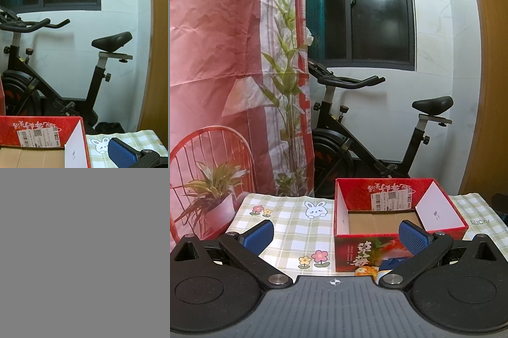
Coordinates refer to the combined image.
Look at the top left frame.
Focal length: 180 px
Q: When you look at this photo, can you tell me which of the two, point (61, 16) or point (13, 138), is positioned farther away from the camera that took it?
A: Point (61, 16)
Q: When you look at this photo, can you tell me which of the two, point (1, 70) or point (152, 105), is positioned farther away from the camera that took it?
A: Point (1, 70)
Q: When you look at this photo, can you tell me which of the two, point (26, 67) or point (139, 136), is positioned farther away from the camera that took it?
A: Point (26, 67)
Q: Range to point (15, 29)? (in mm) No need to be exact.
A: Approx. 880 mm
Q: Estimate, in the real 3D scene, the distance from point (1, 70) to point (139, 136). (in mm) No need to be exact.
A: Approx. 1021 mm
